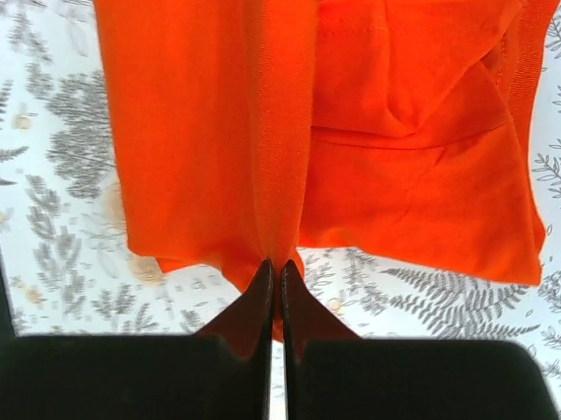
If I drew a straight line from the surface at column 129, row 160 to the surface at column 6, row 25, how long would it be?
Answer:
Straight line: 12.6 centimetres.
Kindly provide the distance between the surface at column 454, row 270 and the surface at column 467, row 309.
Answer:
4.1 centimetres
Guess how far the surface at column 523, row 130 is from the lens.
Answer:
Roughly 22.2 centimetres from the viewpoint.
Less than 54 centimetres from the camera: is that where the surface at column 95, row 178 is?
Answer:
Yep.
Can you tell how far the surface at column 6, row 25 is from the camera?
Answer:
Around 24.7 centimetres.
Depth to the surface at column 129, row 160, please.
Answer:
Looks like 22.5 centimetres.
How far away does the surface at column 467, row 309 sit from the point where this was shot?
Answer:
Looks like 25.7 centimetres.
